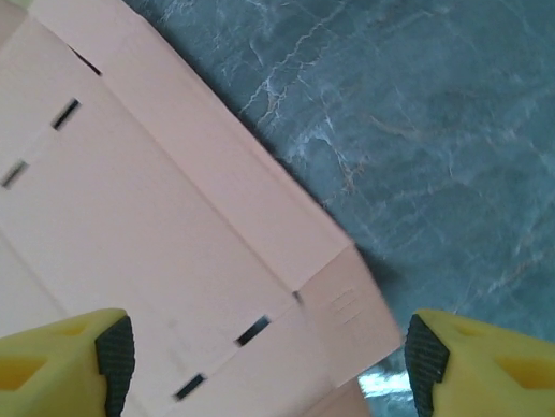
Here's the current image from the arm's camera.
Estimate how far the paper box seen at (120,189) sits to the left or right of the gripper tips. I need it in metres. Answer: 0.075 metres left to line up with the paper box seen at (120,189).
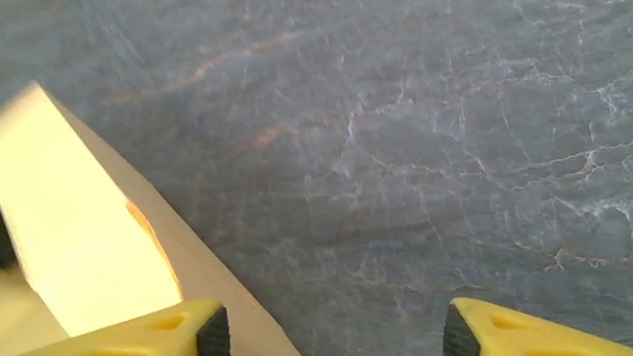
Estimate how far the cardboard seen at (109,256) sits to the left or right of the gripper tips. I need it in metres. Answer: 0.072 metres left to line up with the cardboard seen at (109,256).
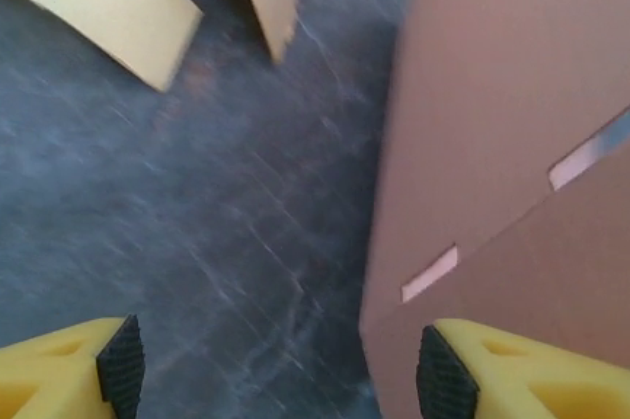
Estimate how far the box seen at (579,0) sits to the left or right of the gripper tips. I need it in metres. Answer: 0.063 metres right to line up with the box seen at (579,0).
